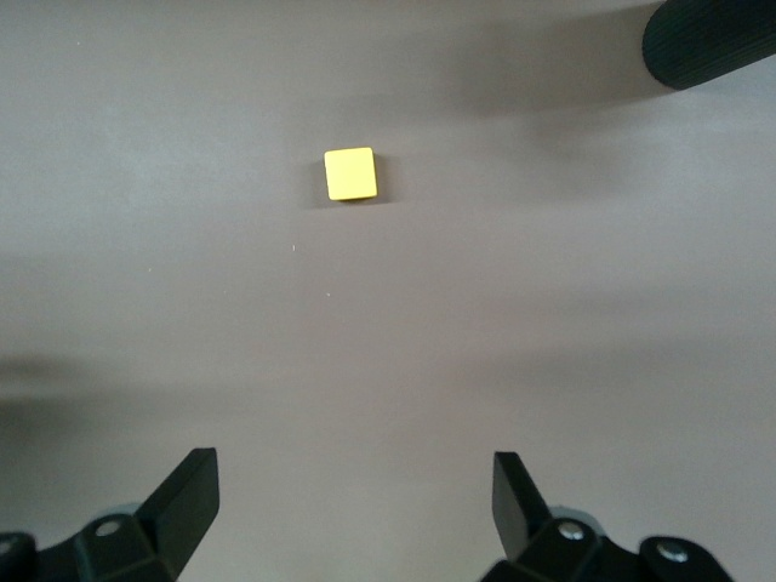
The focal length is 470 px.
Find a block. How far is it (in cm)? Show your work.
Pixel: (351, 175)
Opposite edges: (348, 149), (353, 199)
Size in the image = sqrt((353 - 348)**2 + (199 - 149)**2) = 50 px
Real size ~ 5.1 cm
Depth = focal length * real size / size in the image = 470 * 5.1 / 50 = 47.9 cm
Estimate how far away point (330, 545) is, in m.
0.617
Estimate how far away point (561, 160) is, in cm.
53.1
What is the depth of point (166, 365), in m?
0.572
